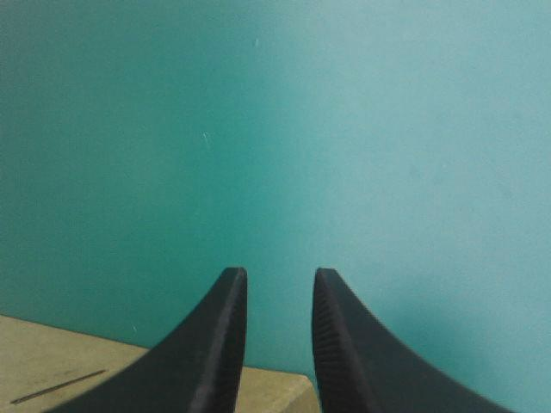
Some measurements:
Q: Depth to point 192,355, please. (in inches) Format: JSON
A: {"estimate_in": 3}
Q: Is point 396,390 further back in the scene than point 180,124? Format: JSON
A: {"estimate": false}
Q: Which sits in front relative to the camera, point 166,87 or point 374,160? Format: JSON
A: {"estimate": "point 374,160"}
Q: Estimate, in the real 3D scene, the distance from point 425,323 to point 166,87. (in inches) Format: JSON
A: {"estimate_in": 11}
